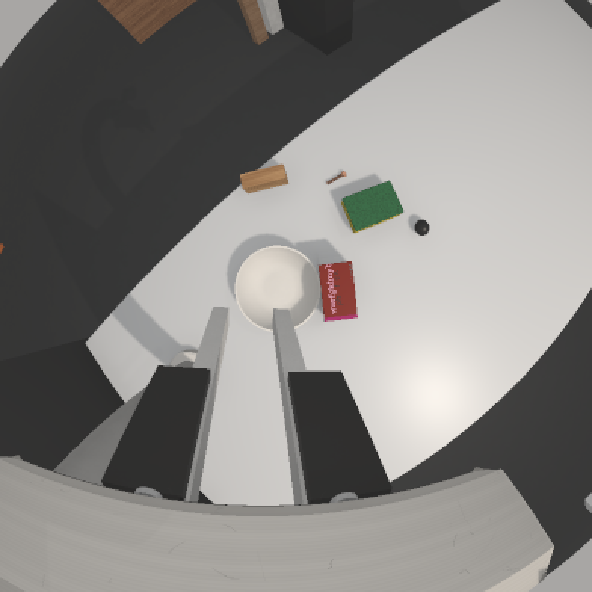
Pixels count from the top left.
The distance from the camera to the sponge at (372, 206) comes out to 0.439 m.
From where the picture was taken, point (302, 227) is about 0.485 m away.
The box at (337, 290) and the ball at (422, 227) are 0.178 m apart.
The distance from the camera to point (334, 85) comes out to 1.306 m.
